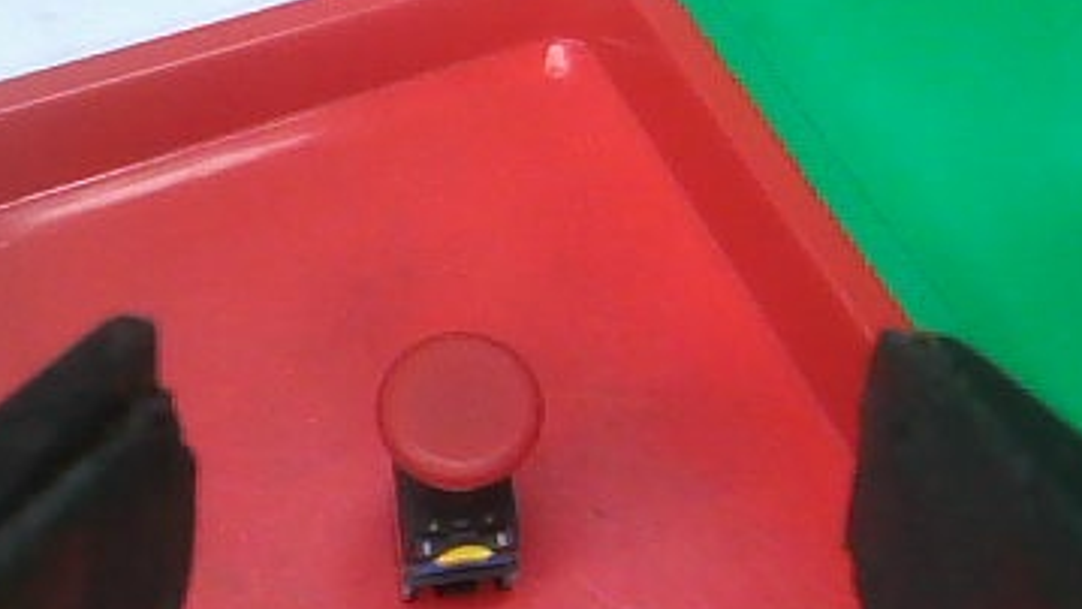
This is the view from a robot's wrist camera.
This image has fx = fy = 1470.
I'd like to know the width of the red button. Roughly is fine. approximately 4 centimeters
